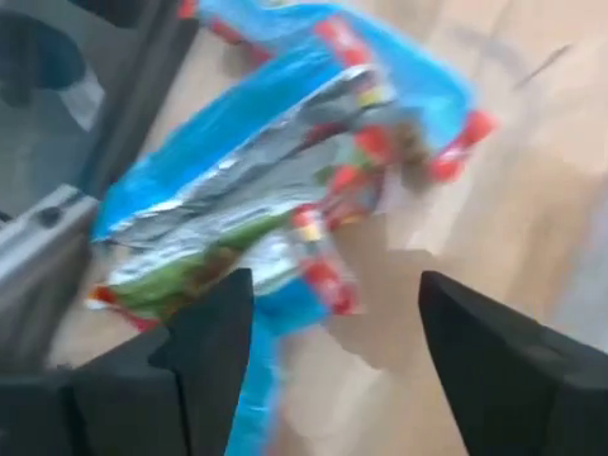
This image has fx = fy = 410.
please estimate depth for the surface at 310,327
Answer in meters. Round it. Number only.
0.18
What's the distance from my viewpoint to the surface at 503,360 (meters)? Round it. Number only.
0.07
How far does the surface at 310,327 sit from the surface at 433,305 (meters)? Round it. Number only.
0.09
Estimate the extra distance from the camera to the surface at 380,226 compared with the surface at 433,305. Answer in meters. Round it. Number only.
0.08
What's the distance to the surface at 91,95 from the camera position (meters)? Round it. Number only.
0.19
